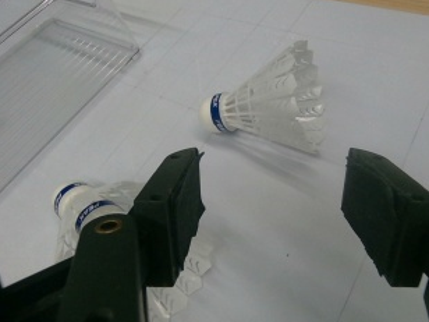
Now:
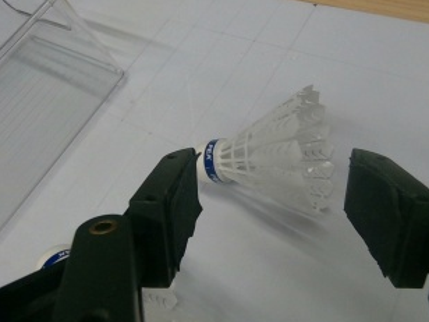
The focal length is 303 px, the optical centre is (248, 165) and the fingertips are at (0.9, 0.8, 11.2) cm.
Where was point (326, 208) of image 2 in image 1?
[317, 153]
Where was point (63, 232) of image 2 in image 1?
[76, 176]
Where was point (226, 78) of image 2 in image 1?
[231, 54]
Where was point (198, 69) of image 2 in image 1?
[206, 46]
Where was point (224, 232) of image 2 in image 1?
[227, 175]
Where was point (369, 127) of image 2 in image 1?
[357, 91]
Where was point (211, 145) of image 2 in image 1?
[217, 96]
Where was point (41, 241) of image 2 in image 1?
[54, 186]
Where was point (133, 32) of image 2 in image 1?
[148, 17]
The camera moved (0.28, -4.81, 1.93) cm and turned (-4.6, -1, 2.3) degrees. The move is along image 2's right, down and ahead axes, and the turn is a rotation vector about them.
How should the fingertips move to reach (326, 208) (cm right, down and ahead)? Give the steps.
Match in image 1: (317, 153)
Lens distortion: small
Without the rotation = (317, 153) rotated by (4.6, 1, -2.3) degrees = (322, 126)
Disparity in y = 126 - 208 = -82 px
Pixels from centre = 126 - 165 = -39 px
Depth = (focal length * move down - pixels from centre * move ahead) / disparity = (303 * (-4.81) - (-39) * 1.93) / (-82) = (-1457.43 - (-75.27)) / (-82) = -1382.16 / (-82) = 16.9 cm
Right of the camera = (x - centre x) * depth / focal length = (326 - 248) * 16.9 / 303 = 4.4 cm
Down from the camera = (y - centre y) * depth / focal length = (208 - 165) * 16.9 / 303 = 2.4 cm
From the fingertips = (right, down, depth) - fingertips = (4.4, 2.4, 16.9) - (0.9, 0.8, 11.2) = (3.5, 1.6, 5.7) cm
Between the fingers? no
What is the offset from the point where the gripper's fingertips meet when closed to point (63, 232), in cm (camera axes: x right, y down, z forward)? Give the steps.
Match in image 1: (76, 176)
Lens distortion: small
Without the rotation = (76, 176) rotated by (4.6, 1, -2.3) degrees = (83, 158)
Disparity in y = 158 - 232 = -74 px
Pixels from centre = 158 - 165 = -7 px
Depth = (focal length * move down - pixels from centre * move ahead) / disparity = (303 * (-4.81) - (-7) * 1.93) / (-74) = (-1457.43 - (-13.51)) / (-74) = -1443.92 / (-74) = 19.5 cm
Right of the camera = (x - centre x) * depth / focal length = (63 - 248) * 19.5 / 303 = -11.9 cm
Down from the camera = (y - centre y) * depth / focal length = (232 - 165) * 19.5 / 303 = 4.3 cm
From the fingertips = (right, down, depth) - fingertips = (-11.9, 4.3, 19.5) - (0.9, 0.8, 11.2) = (-12.8, 3.5, 8.3) cm
Between the fingers? no
